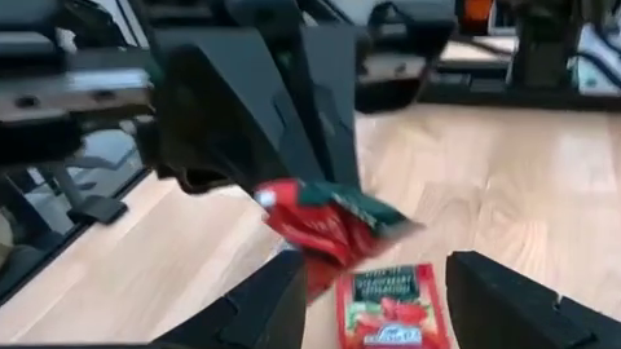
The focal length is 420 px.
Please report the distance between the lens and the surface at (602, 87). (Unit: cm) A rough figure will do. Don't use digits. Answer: thirty-seven centimetres
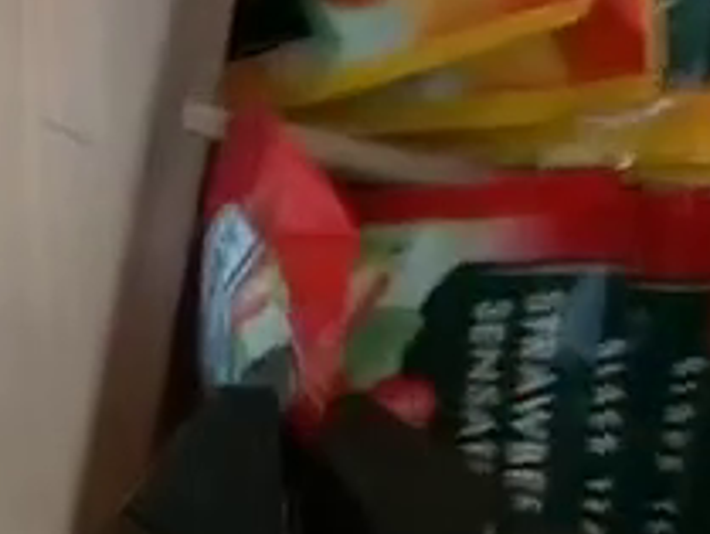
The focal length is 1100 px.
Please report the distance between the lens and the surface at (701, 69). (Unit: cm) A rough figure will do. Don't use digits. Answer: fifteen centimetres
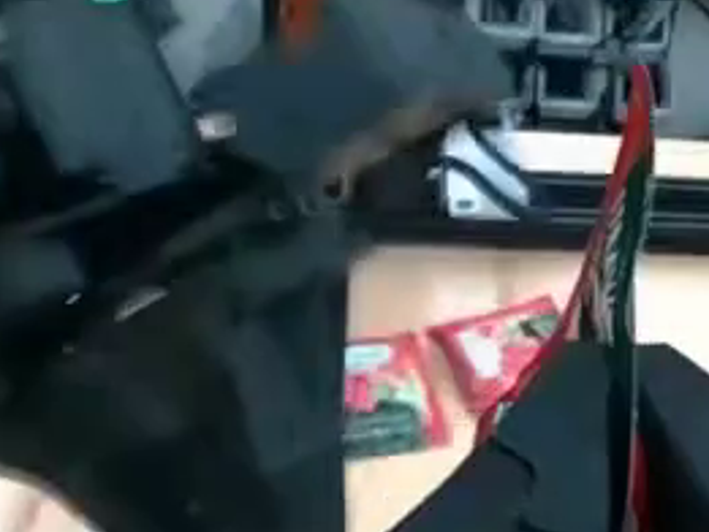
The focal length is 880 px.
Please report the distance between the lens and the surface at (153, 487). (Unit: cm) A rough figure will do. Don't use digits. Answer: eighteen centimetres
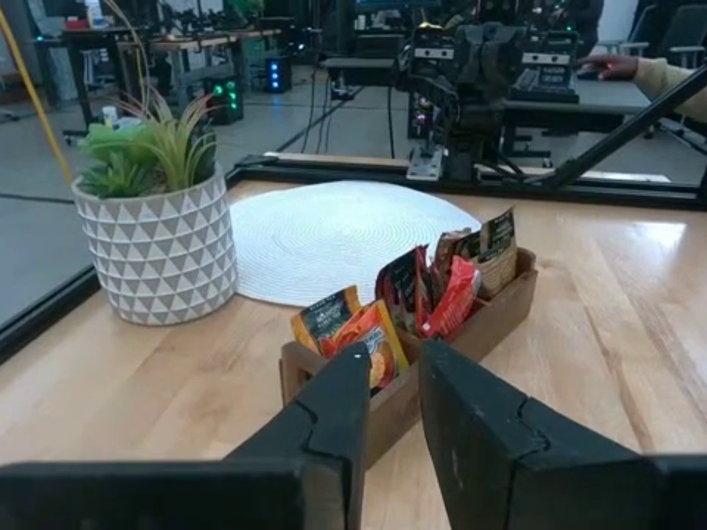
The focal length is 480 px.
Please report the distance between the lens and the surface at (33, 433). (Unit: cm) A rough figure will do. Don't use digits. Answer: thirty-two centimetres
